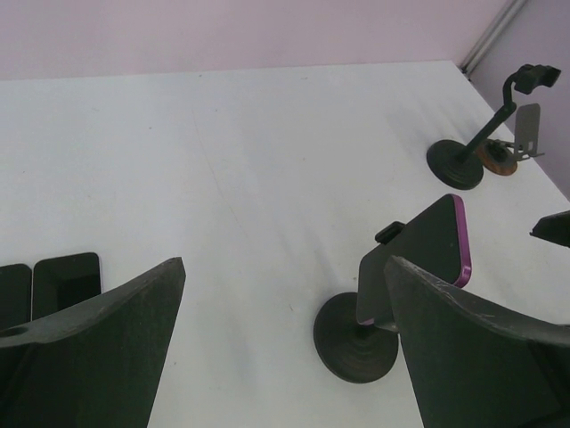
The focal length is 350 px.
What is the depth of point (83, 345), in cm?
7.7
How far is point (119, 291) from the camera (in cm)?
10.4
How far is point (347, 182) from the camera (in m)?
0.592
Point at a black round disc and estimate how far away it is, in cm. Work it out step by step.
Location: (359, 352)
Opposite edges: (321, 309), (385, 374)
Span in the image = sqrt((385 - 321)**2 + (374 - 309)**2) = 91 px
Physical span ~ 11.2 cm
Distance from the camera = focal length * physical span / span in the image = 350 * 11.2 / 91 = 43.1 cm
